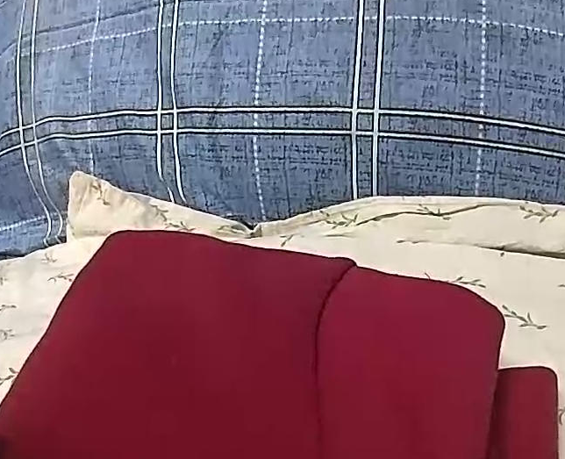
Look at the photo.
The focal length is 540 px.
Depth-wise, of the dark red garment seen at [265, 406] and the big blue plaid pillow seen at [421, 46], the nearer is the dark red garment.
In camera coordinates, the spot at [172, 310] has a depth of 203 millimeters.
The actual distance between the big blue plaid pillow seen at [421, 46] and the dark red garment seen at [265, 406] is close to 276 millimeters.
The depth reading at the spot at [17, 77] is 439 millimeters.
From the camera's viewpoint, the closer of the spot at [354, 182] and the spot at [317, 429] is the spot at [317, 429].
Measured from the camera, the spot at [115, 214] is 399 millimeters away.
